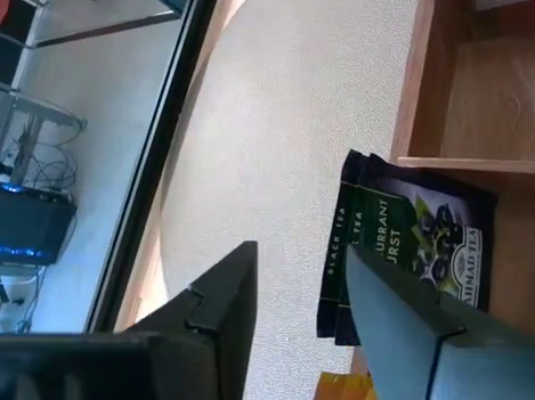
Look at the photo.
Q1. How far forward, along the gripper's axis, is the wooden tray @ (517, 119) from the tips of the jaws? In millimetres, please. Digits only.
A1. 76

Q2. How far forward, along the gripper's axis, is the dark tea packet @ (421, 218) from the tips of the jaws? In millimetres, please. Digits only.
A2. 34

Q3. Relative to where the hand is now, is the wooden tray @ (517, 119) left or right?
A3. right

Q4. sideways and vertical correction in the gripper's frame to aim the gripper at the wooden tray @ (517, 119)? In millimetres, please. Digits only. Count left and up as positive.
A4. -102, 32

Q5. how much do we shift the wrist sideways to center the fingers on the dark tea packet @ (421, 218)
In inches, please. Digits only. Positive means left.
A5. -2

